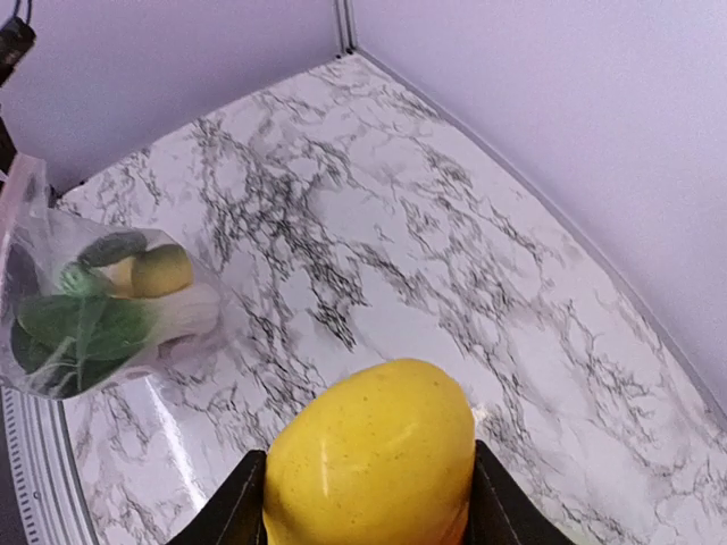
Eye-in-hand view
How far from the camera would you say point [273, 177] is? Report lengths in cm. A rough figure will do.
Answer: about 55 centimetres
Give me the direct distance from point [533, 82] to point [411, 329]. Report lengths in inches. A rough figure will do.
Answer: about 14 inches
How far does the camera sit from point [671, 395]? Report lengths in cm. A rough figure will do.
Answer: about 33 centimetres
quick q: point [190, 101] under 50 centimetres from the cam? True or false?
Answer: false
